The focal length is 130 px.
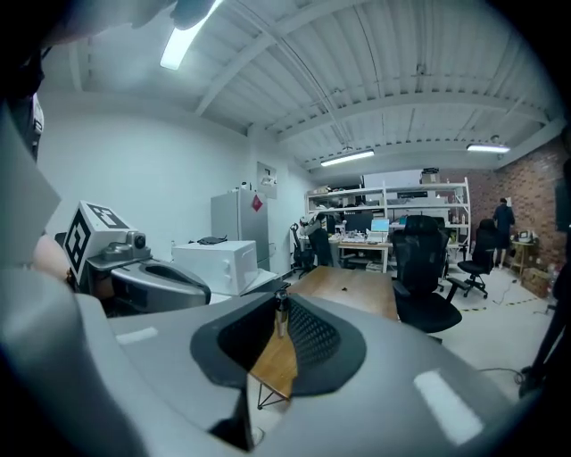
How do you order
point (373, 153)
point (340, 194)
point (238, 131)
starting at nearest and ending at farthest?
point (238, 131)
point (373, 153)
point (340, 194)

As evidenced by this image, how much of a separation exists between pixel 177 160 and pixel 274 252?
2.015 meters

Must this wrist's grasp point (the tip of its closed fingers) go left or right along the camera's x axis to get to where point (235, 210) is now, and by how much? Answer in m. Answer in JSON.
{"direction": "left", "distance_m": 0.526}

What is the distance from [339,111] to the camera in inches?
63.25

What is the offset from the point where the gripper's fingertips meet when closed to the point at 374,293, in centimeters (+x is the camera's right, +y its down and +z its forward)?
(49.9, 31.9, 52.5)

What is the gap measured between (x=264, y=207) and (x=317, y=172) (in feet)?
9.253

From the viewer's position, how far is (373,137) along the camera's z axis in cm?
228.2

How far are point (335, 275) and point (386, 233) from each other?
68.63 inches

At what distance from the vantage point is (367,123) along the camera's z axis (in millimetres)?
1882

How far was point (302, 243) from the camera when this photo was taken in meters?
3.057

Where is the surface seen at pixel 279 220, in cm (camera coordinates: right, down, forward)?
(-12.5, -11.3, 257.1)

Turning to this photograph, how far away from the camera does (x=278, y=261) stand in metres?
2.539

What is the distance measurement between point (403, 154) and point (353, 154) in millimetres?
1613

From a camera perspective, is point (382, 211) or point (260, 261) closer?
point (260, 261)

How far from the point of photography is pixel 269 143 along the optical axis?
7.480 feet

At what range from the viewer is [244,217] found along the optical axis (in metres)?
1.369

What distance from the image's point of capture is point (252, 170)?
80.23 inches

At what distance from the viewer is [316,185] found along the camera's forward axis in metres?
4.186

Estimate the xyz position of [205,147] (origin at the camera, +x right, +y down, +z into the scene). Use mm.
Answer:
(-1079, -1061, 1498)

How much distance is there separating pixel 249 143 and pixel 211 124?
690 mm

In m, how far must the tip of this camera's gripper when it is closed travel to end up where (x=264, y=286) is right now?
1.366

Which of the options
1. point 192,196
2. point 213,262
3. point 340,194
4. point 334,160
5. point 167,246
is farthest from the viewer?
point 340,194

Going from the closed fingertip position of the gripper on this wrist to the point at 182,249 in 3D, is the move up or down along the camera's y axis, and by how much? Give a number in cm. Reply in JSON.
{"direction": "down", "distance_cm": 7.8}

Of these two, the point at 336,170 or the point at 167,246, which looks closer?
the point at 167,246

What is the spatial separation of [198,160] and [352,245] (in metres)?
2.594

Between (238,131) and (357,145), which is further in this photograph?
(357,145)

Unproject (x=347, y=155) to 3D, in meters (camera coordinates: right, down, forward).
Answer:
(1.270, -1.474, 2.467)
